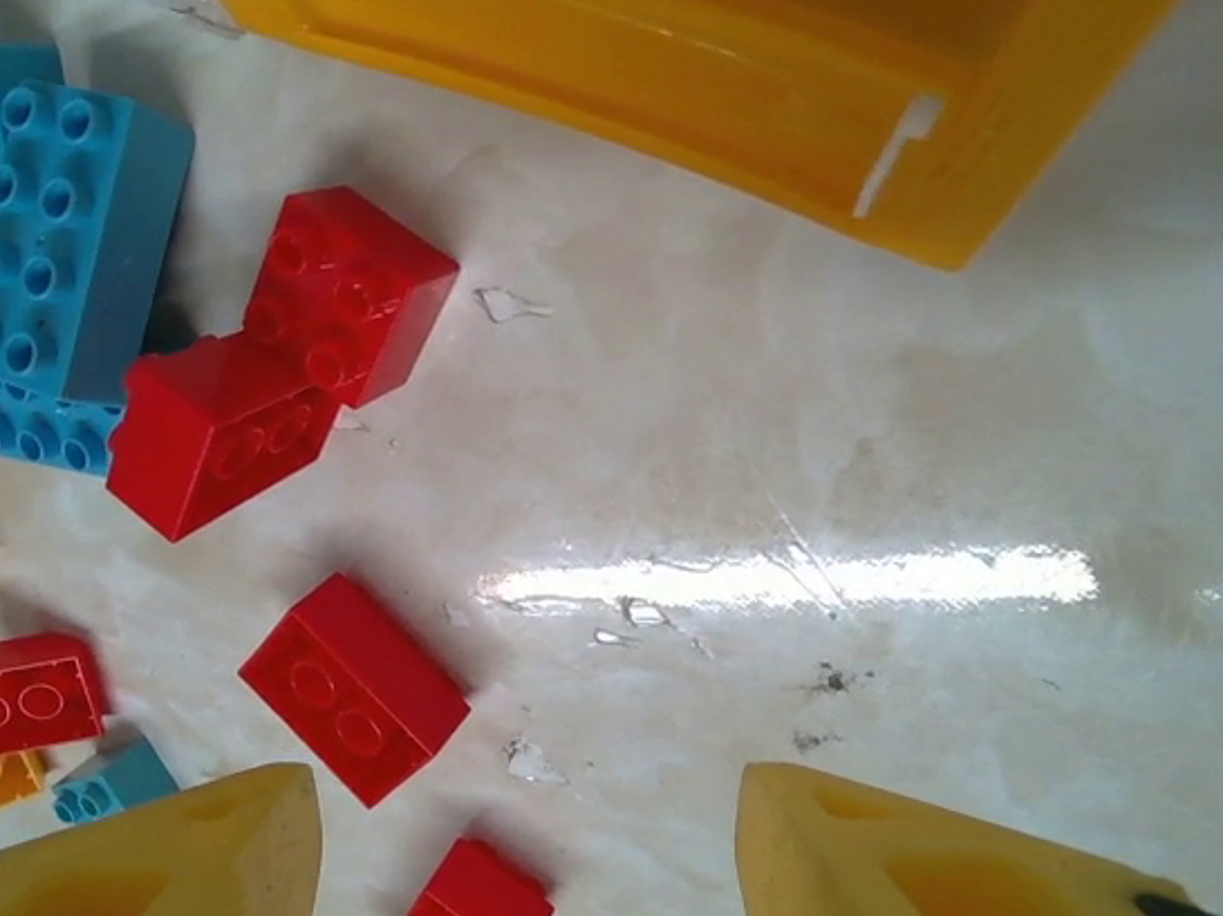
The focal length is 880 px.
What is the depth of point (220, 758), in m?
0.276
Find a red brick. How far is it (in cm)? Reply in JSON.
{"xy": [355, 684], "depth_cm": 20.6}
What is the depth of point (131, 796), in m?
0.280
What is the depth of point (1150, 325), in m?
0.135
